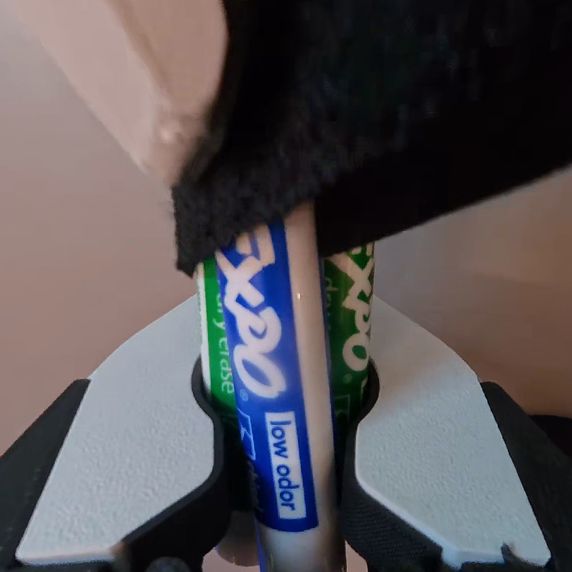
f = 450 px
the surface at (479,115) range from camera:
4.2 centimetres.
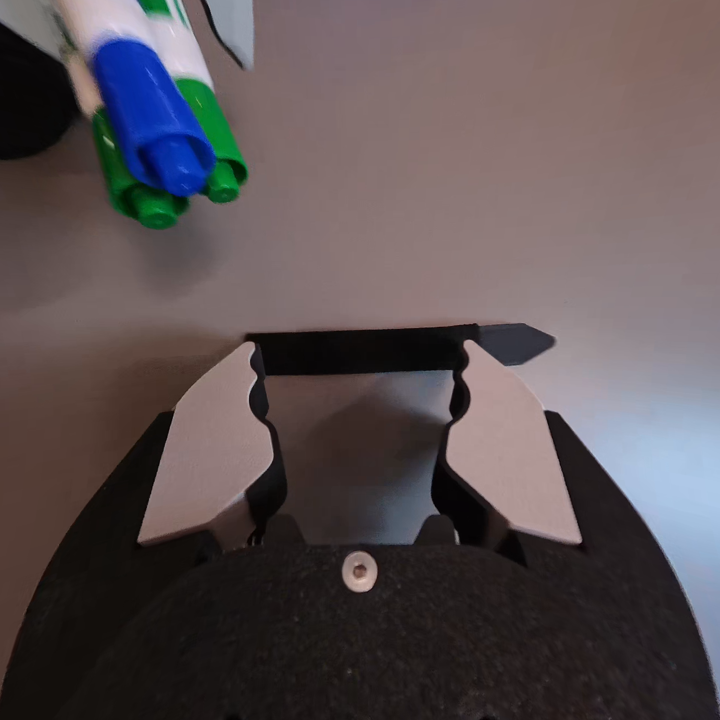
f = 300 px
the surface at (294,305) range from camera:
15.4 centimetres.
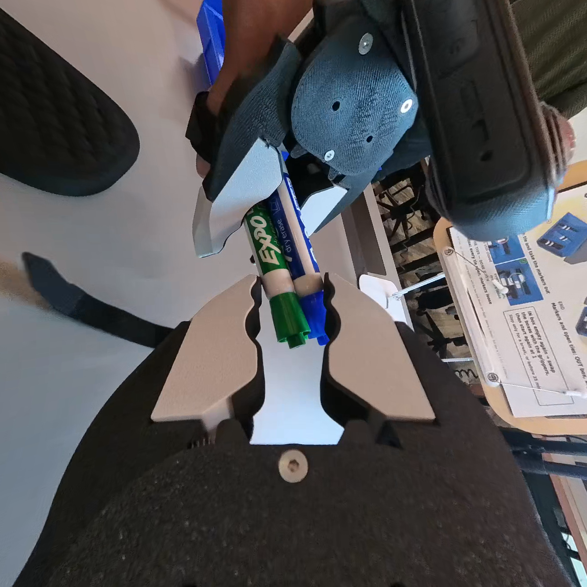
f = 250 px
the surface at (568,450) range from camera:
59.6 centimetres.
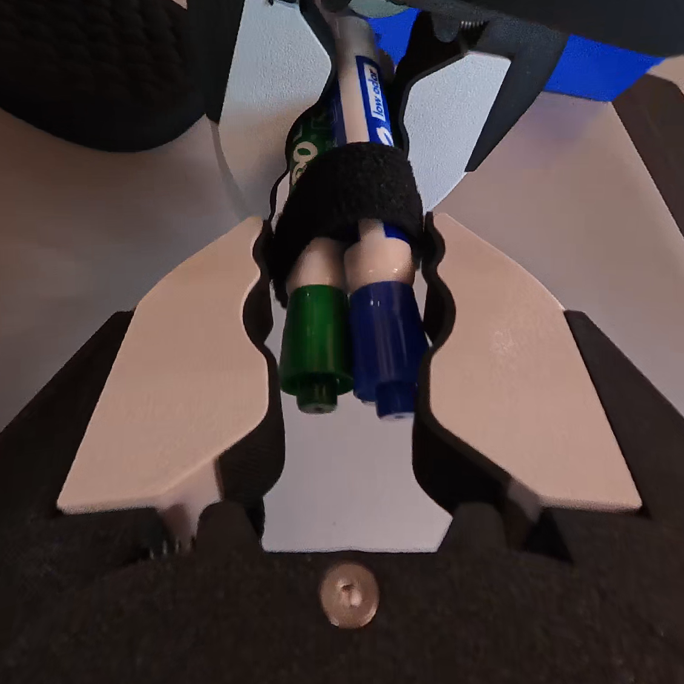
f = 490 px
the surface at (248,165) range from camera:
14.7 centimetres.
